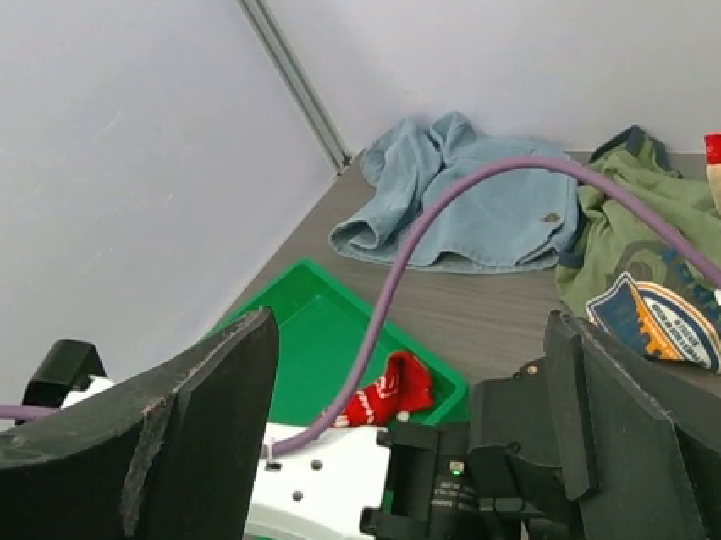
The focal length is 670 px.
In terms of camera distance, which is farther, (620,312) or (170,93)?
(170,93)

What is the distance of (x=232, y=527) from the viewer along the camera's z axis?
12.2cm

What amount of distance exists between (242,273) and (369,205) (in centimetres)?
27.1

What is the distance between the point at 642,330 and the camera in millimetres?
624

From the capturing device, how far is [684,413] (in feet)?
0.281

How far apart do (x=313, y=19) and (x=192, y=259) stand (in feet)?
1.376

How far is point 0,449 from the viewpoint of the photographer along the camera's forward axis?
76 millimetres

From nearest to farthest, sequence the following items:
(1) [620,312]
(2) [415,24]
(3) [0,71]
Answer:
(1) [620,312] → (3) [0,71] → (2) [415,24]

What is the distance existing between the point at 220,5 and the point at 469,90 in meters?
0.407

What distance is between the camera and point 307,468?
344 millimetres

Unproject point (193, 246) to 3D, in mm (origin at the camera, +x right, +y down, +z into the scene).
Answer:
(-257, -38, 1058)

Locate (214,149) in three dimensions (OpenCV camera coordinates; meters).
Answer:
(-0.227, -0.189, 1.059)

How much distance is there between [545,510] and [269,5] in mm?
961

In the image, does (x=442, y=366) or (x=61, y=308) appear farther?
(x=61, y=308)

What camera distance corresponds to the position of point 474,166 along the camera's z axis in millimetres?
905

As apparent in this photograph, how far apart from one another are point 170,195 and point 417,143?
378 millimetres

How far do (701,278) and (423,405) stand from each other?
0.992 ft

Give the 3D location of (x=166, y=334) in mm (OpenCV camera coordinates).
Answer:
(-293, 97, 1045)

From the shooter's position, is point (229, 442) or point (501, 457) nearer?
point (229, 442)

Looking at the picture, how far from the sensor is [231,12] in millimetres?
1044

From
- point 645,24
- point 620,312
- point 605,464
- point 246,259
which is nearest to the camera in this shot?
point 605,464

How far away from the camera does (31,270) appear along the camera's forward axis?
2.929ft

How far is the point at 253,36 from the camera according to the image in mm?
1078
